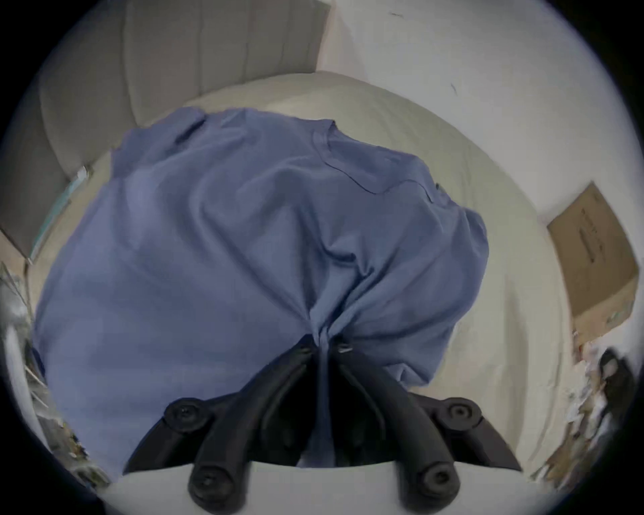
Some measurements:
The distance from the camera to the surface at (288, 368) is 7 cm.
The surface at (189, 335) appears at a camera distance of 9 cm.
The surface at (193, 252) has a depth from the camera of 11 cm.
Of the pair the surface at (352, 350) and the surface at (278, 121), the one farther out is the surface at (278, 121).
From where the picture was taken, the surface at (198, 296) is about 10 cm away.
